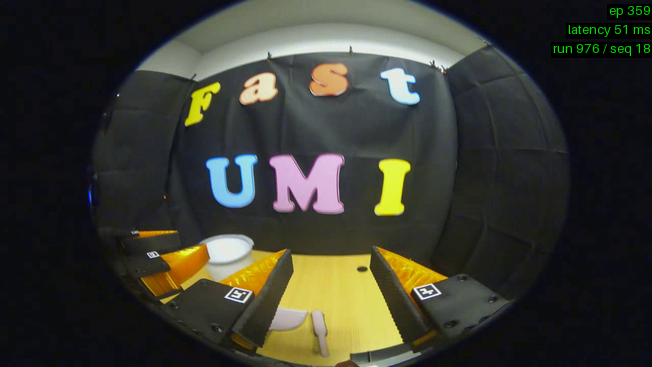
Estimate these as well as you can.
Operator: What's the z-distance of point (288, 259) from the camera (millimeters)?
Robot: 141 mm
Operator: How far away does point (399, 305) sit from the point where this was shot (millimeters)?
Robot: 70 mm
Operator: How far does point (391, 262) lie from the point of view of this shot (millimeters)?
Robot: 113 mm
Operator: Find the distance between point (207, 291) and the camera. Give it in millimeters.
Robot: 60 mm
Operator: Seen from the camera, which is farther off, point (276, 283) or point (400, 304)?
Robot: Point (276, 283)
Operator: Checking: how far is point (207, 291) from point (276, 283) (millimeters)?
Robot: 53 mm
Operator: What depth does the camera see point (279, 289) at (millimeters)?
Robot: 108 mm
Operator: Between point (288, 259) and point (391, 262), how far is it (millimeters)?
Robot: 88 mm
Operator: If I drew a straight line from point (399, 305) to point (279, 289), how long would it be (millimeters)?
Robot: 86 mm
